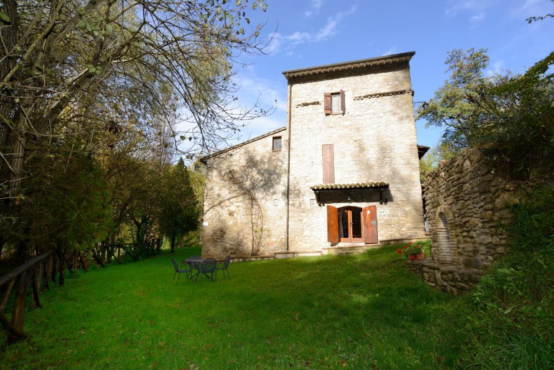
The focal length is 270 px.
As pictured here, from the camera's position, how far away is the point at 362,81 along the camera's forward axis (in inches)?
548

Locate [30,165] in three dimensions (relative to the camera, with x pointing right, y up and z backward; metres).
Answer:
(-4.19, 0.33, -4.64)

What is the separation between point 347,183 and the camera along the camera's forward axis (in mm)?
13070

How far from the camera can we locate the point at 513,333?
2.58 m

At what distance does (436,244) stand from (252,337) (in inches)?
190

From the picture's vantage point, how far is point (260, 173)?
14.4 m

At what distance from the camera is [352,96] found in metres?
13.9

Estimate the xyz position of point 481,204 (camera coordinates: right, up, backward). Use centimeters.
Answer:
(340, -33, -454)

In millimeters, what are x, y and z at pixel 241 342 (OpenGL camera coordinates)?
(-504, -2244, -3900)

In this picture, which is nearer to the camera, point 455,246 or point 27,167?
point 27,167

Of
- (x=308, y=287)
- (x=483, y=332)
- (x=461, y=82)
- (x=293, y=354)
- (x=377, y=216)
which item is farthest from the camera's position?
(x=461, y=82)

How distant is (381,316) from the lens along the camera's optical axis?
4453 mm

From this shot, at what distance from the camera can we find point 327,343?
3.71 m

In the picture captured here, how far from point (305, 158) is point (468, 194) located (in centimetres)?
940

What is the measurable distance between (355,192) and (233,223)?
6385 mm

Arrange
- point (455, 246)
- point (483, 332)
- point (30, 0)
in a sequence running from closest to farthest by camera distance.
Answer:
point (483, 332) < point (30, 0) < point (455, 246)

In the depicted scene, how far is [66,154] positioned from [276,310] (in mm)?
5384

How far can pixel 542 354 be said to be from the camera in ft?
7.03

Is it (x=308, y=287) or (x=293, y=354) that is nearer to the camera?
(x=293, y=354)

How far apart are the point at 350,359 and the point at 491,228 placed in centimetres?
306

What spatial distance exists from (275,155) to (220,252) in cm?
579

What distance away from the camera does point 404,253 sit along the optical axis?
29.6ft

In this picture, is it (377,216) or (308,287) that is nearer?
(308,287)
